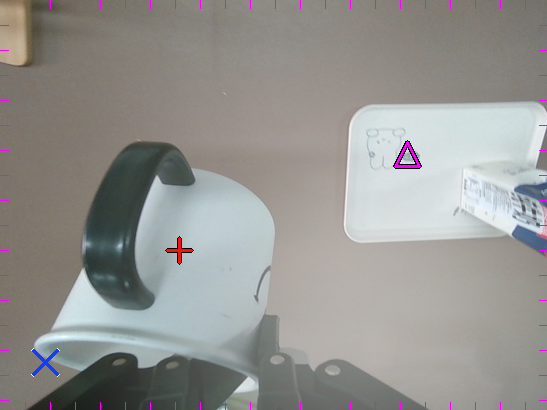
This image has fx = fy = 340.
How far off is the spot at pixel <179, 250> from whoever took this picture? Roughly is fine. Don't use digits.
One hundred thirty-seven millimetres
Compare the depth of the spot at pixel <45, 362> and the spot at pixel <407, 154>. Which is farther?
The spot at pixel <45, 362>
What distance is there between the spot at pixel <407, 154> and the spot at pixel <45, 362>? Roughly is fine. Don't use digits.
Seven hundred twenty-four millimetres
